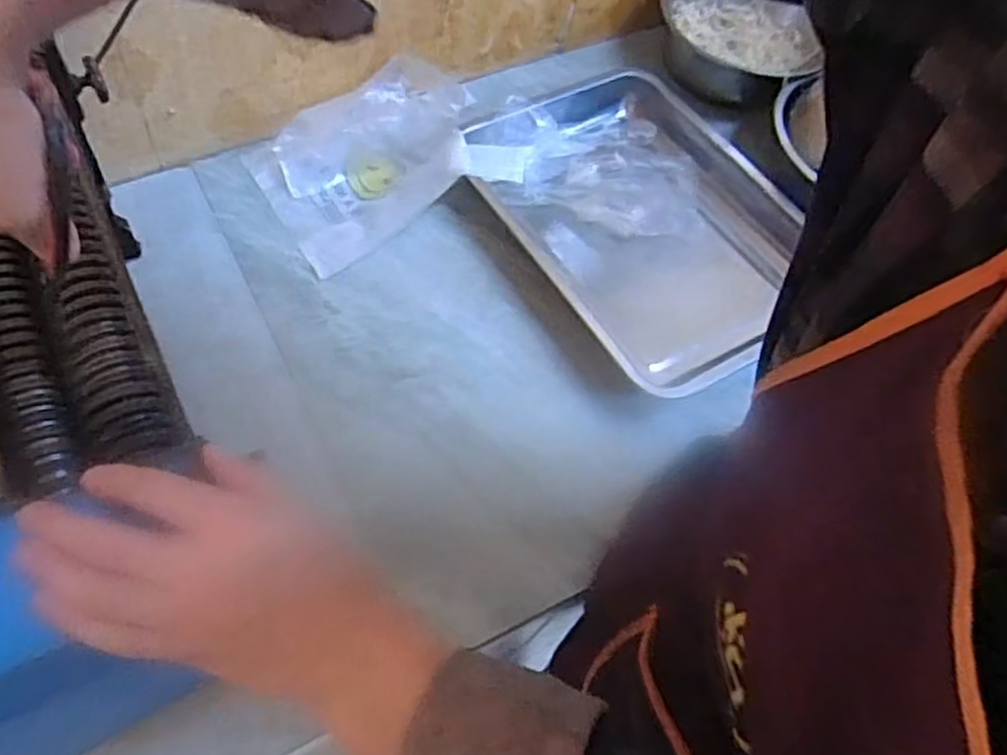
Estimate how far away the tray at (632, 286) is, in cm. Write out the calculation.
Opposite edges: (542, 98), (755, 360)
Physical size ≈ 36.1 cm
Size in pixels = √((755 − 542)² + (360 − 98)²) = 338 px
Focal length ≈ 720 px
Distance from the camera = focal length × physical size / size in pixels = 720 × 36.1 / 338 = 76.9 cm
